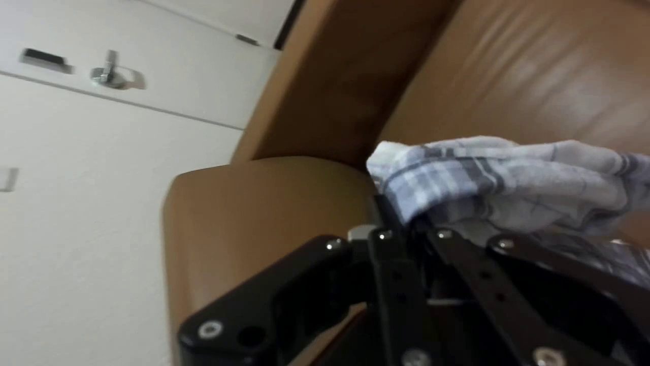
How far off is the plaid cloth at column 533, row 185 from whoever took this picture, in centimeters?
14.1 centimetres
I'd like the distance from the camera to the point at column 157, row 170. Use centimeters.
87.6 centimetres
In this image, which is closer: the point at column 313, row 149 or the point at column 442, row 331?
the point at column 442, row 331
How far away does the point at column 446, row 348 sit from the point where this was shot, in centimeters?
8.0 centimetres
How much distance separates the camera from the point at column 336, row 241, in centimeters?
12.3 centimetres
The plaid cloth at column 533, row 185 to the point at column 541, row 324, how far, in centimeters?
7.6 centimetres
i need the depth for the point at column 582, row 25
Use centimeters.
55.9 centimetres
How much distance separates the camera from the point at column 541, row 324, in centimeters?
7.8 centimetres
